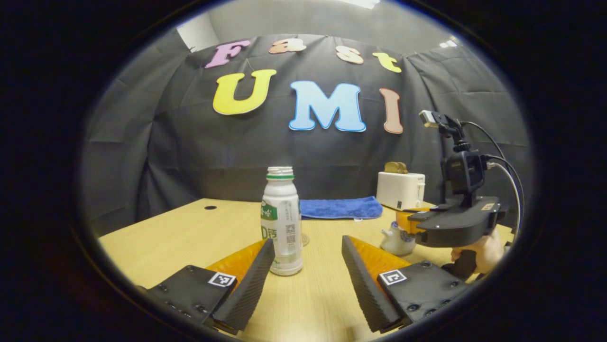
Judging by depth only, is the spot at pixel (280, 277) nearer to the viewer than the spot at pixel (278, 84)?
yes
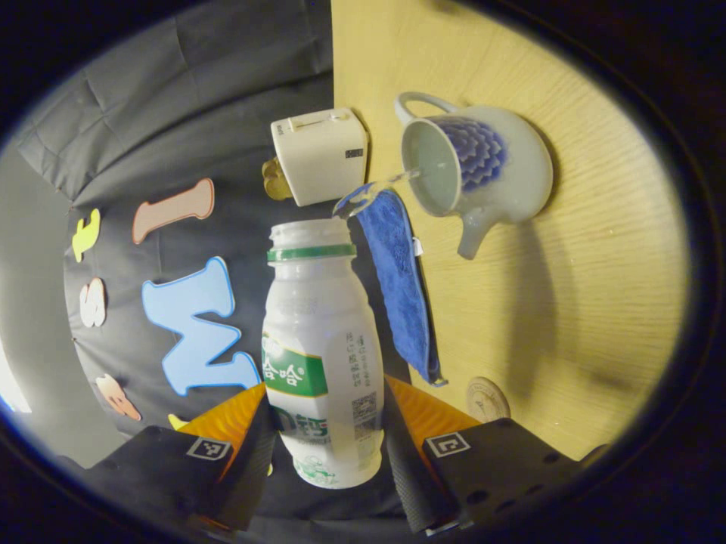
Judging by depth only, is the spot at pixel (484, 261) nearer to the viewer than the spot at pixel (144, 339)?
yes
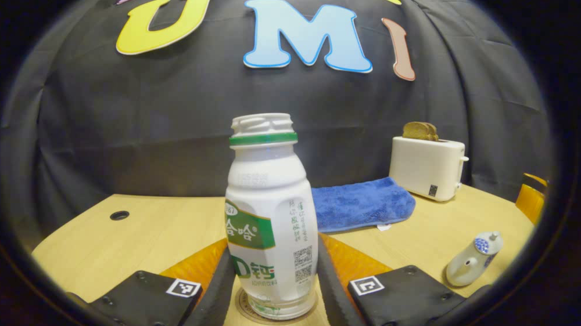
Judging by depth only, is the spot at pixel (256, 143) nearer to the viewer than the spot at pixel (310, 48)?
yes
